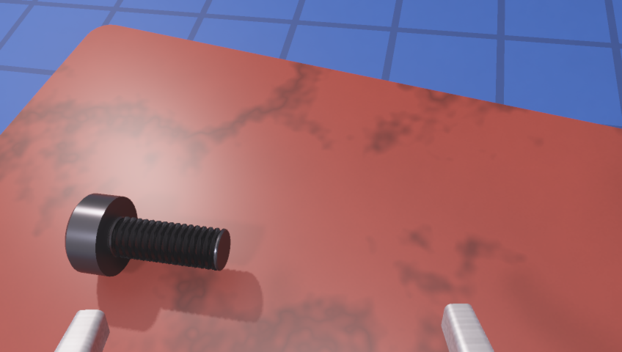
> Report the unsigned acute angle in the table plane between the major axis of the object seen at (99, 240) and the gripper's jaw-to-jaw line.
about 12°
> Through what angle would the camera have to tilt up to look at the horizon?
about 55°
